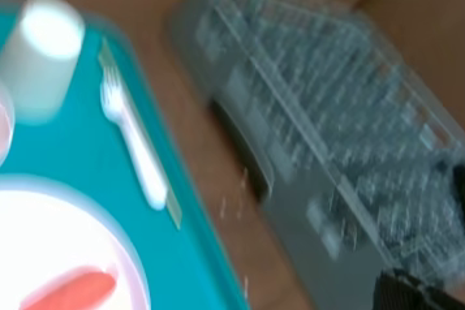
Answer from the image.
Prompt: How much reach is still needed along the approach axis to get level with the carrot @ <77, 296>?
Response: 14.5 cm

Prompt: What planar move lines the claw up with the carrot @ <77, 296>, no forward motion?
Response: 6.7 cm to the left, 16.1 cm down

